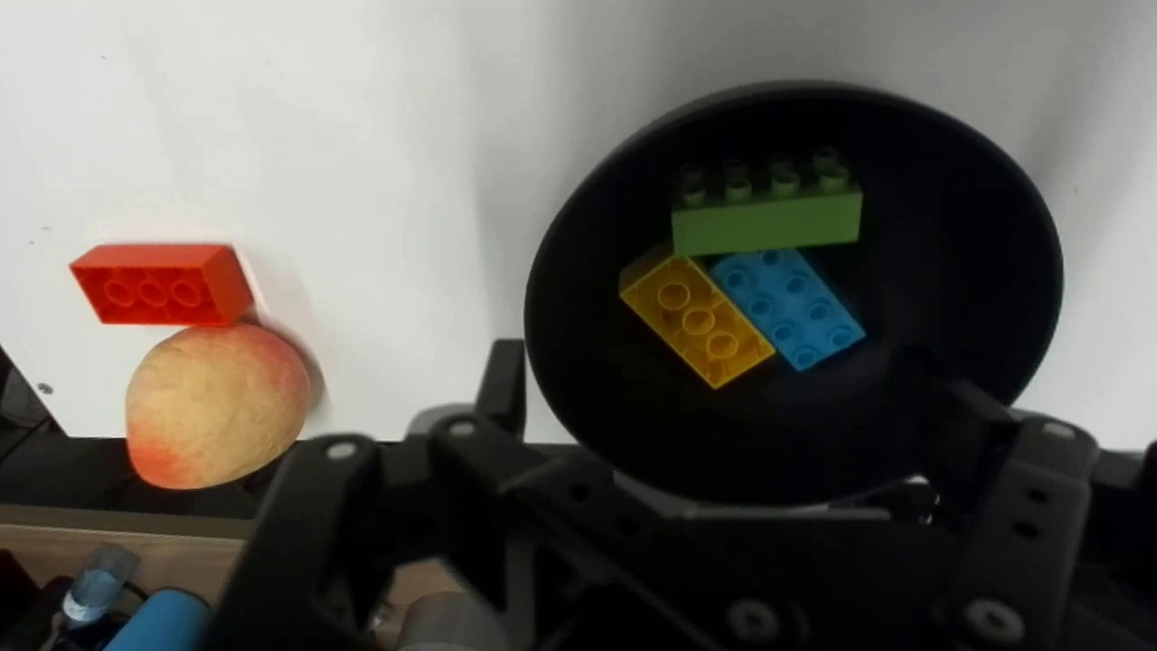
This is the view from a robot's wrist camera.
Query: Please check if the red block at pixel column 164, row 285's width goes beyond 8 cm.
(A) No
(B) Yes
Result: (A) No
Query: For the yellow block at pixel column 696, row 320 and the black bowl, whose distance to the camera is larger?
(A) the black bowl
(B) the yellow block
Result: (B) the yellow block
